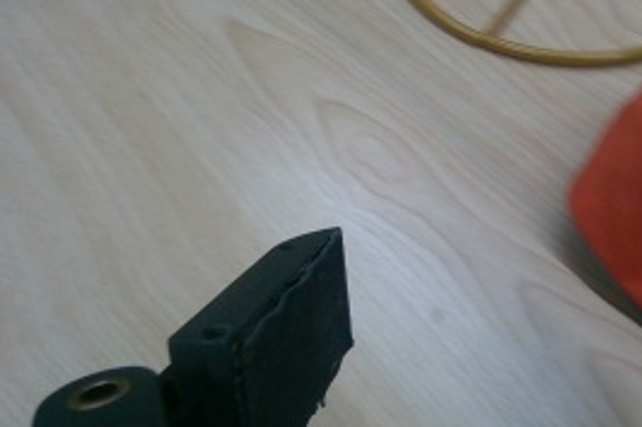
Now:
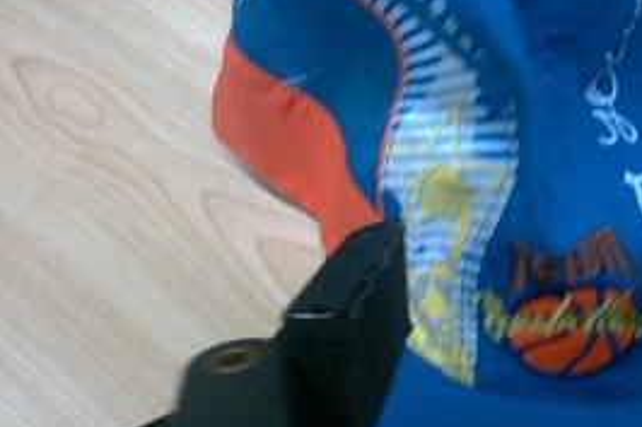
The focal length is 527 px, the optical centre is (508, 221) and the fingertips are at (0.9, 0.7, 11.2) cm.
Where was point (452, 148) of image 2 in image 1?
out of view
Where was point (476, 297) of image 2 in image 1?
out of view
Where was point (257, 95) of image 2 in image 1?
out of view
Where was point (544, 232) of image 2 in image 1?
out of view
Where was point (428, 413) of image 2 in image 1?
out of view
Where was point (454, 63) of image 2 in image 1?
out of view
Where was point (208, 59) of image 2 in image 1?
[526, 136]
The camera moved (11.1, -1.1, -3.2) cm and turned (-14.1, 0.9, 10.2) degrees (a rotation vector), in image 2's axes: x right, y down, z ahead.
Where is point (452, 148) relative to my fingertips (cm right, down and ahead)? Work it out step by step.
Same point in image 1: out of view, so can't triangulate
Estimated depth ≈ 12.1 cm
Right of the camera = (x - centre x) · depth / focal length = (452 - 508) · 12.1 / 527 = -1.3 cm
Down from the camera = (y - centre y) · depth / focal length = (148 - 221) · 12.1 / 527 = -1.7 cm
Offset = (right, down, depth) - fingertips = (-1.3, -1.7, 12.1) - (0.9, 0.7, 11.2) = (-2.2, -2.4, 0.9) cm
Is that point where the fingertips would close? no
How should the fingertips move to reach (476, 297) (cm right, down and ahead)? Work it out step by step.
Same point in image 1: out of view, so can't triangulate
Estimated depth ≈ 12.3 cm
Right of the camera = (x - centre x) · depth / focal length = (476 - 508) · 12.3 / 527 = -0.7 cm
Down from the camera = (y - centre y) · depth / focal length = (297 - 221) · 12.3 / 527 = 1.8 cm
Offset = (right, down, depth) - fingertips = (-0.7, 1.8, 12.3) - (0.9, 0.7, 11.2) = (-1.6, 1.1, 1.1) cm
Is that point where the fingertips would close? maybe
